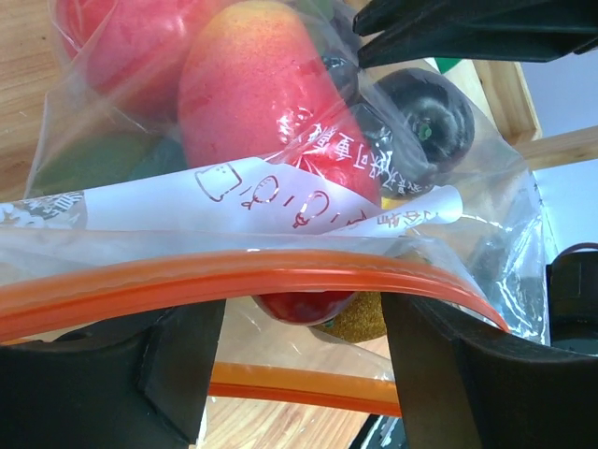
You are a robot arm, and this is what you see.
The range from the camera to point [536, 34] is 14 centimeters.
The camera sees point [348, 75] at a depth of 14 centimeters.
The straight-line distance between point [549, 287] and point [348, 75] is 32 centimeters.
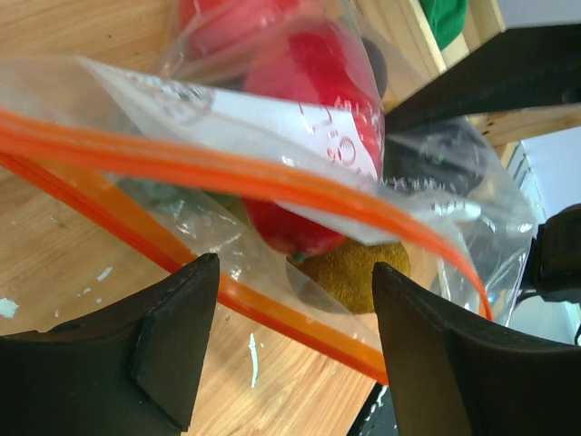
The range from the camera to point [64, 328] is 7 centimeters.
The camera sees point [332, 132] at a depth of 12 centimeters.
The straight-line distance between point [147, 165] and point [560, 72] is 14 centimeters.
